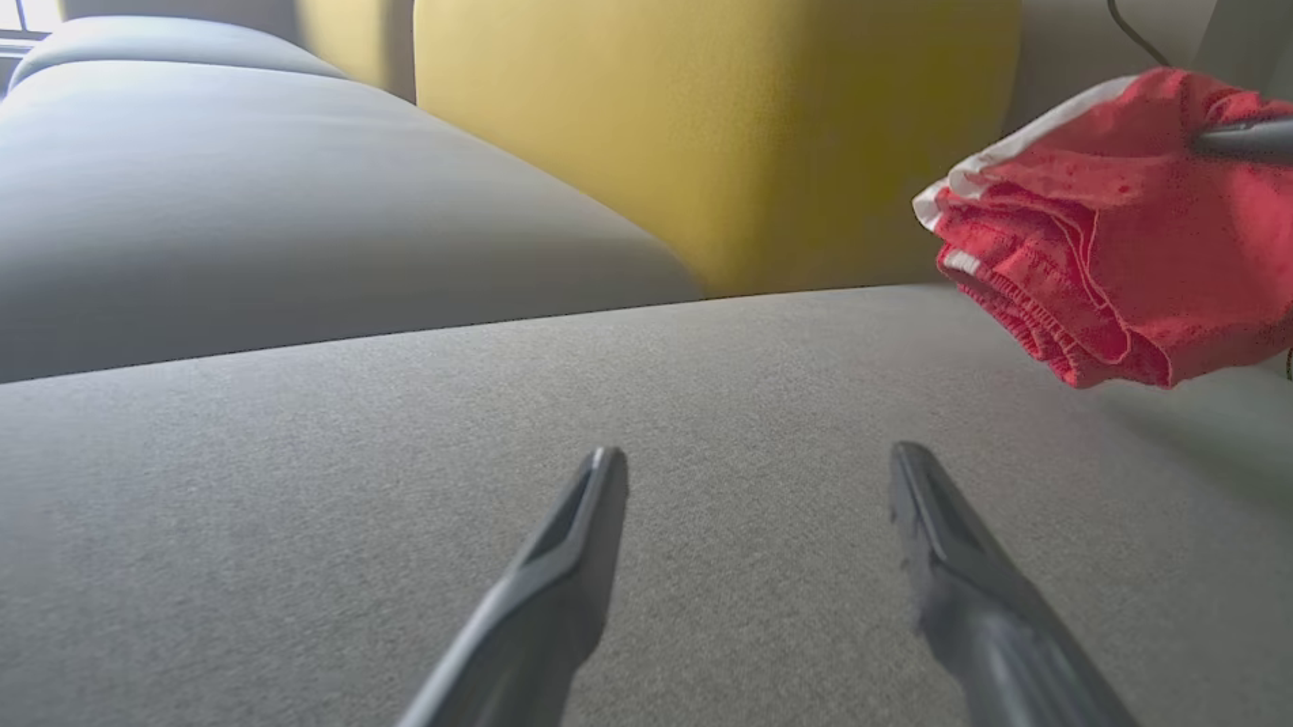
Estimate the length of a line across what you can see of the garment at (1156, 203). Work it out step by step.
True span ≈ 14.5 cm
Endpoints: (1095, 92), (1244, 364)
Apparent span = sqrt((1244 - 1095)^2 + (364 - 92)^2) = 310 px
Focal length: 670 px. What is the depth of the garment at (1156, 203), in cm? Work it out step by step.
Distance from the camera = focal length * true span / apparent span = 670 * 14.5 / 310 = 31.3 cm
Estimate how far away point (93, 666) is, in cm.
13.2
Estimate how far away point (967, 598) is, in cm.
7.4
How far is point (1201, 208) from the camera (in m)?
0.301
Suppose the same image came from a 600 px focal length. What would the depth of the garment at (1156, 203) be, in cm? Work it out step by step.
Distance from the camera = focal length * true span / apparent span = 600 * 14.5 / 310 = 28.1 cm
